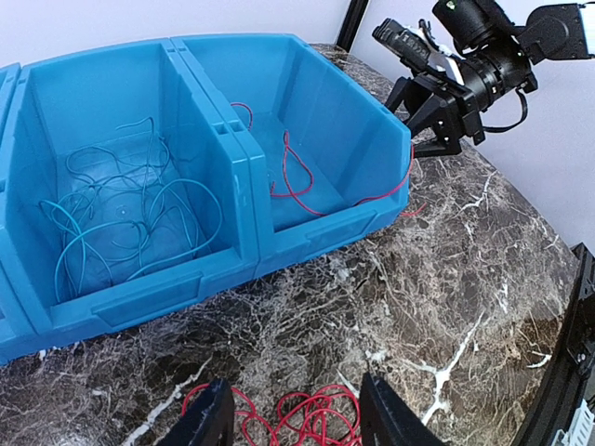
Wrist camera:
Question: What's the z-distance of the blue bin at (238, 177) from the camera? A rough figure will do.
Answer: About 18 centimetres.

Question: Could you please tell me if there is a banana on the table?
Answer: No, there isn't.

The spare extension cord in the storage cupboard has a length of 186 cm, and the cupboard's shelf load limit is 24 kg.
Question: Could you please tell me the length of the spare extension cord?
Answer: The spare extension cord is 186 cm long.

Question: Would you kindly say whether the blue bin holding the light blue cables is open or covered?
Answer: It is open.

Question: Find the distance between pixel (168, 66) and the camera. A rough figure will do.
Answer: About 25 centimetres.

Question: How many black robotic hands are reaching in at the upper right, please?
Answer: There is one black robotic hand at the upper right.

